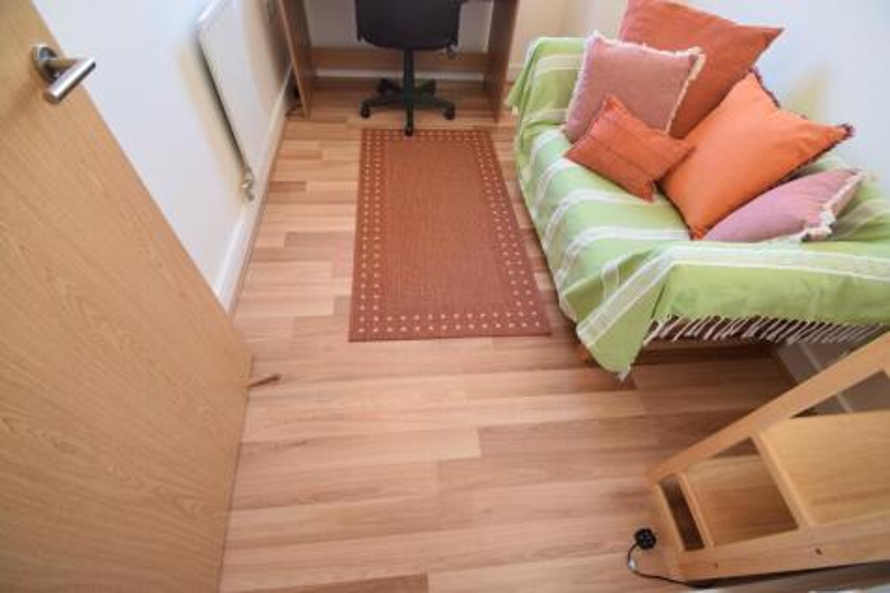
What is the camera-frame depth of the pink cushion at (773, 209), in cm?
127.9
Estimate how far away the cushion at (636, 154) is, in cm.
151.1
